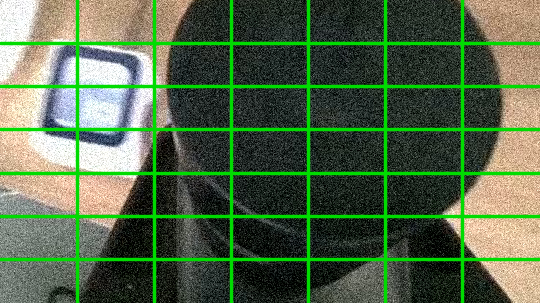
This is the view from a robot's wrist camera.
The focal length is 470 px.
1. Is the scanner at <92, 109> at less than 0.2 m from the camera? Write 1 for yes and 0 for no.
0
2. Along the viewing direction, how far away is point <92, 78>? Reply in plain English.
0.429 m from the camera.
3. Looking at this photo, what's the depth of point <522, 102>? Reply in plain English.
I'd say 0.532 m.
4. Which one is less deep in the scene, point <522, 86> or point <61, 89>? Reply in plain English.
Point <61, 89> is nearer the lens.
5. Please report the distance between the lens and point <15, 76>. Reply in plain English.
The camera is 0.496 m from point <15, 76>.
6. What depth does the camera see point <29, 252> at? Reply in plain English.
Estimated at 1.119 m.
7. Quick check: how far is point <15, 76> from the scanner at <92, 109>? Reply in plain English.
Close to 0.143 m.
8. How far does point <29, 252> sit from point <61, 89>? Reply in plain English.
Around 0.866 m, point to point.
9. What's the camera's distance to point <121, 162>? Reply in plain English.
It's roughly 0.423 m from the lens.
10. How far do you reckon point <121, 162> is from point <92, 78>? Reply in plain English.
Around 0.086 m, point to point.
